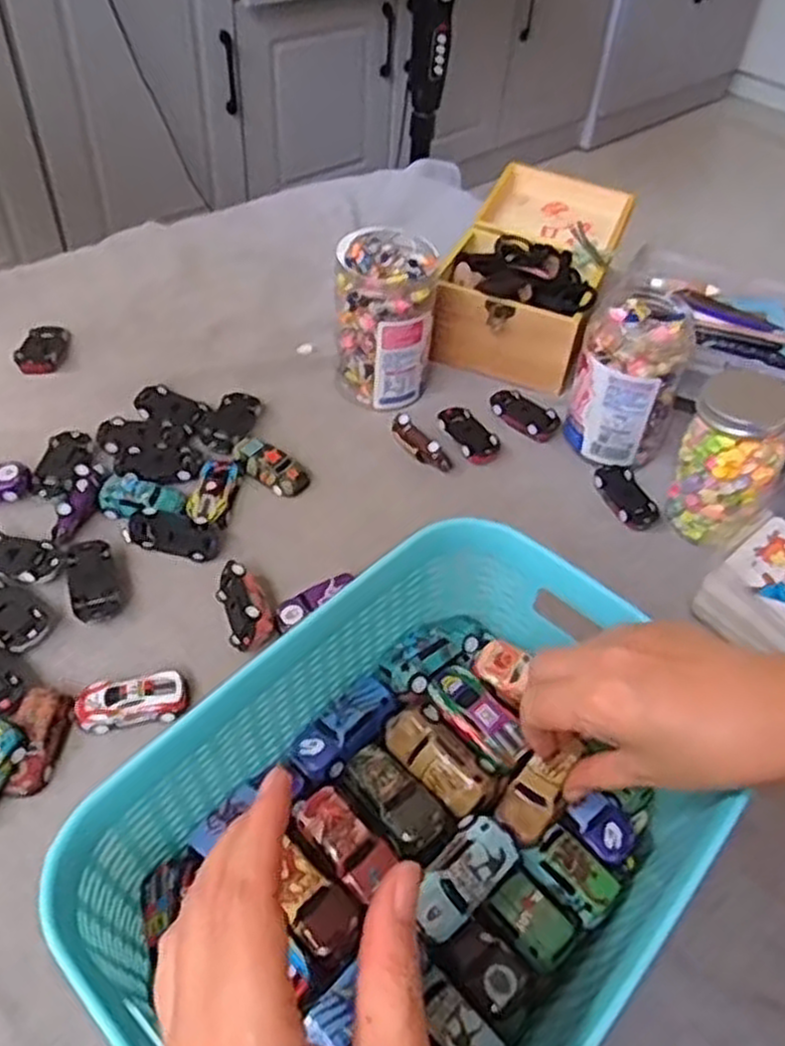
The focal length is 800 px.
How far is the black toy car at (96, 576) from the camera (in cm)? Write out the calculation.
Edges: (96, 539), (96, 622)
True span: about 5.7 cm
Span in the image = 622 - 539 = 83 px
Depth = focal length * true span / span in the image = 800 * 5.7 / 83 = 54.9 cm
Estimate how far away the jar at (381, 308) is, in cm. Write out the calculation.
Edges: (391, 228), (370, 408)
True span: about 15.5 cm
Span in the image = sqrt((391 - 370)^2 + (408 - 228)^2) = 181 px
Depth = focal length * true span / span in the image = 800 * 15.5 / 181 = 68.5 cm
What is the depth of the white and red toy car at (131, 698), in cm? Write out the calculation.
Edges: (73, 712), (190, 692)
True span: about 7.3 cm
Span in the image = sqrt((190 - 73)^2 + (712 - 692)^2) = 119 px
Depth = focal length * true span / span in the image = 800 * 7.3 / 119 = 49.1 cm
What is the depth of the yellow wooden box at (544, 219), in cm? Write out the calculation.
Edges: (563, 174), (483, 375)
True span: about 21.6 cm
Span in the image = sqrt((563 - 483)^2 + (375 - 174)^2) = 216 px
Depth = focal length * true span / span in the image = 800 * 21.6 / 216 = 80.0 cm
